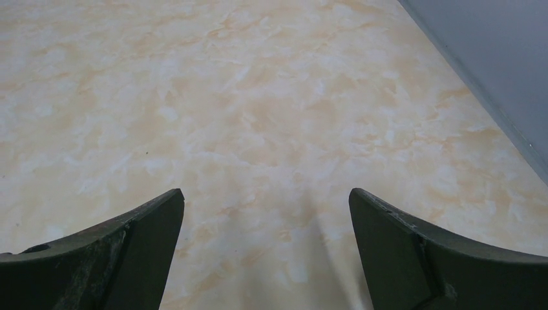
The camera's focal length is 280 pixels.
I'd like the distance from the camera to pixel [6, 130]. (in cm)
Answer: About 26.9 cm.
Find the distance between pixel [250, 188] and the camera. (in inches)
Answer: About 9.0 in.
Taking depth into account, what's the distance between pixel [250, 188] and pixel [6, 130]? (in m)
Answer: About 0.250 m.
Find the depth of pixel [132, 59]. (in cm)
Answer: Looks like 31.8 cm.
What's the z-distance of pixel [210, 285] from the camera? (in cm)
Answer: 19.1 cm from the camera.
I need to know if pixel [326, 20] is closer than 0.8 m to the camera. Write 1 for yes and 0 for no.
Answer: 1
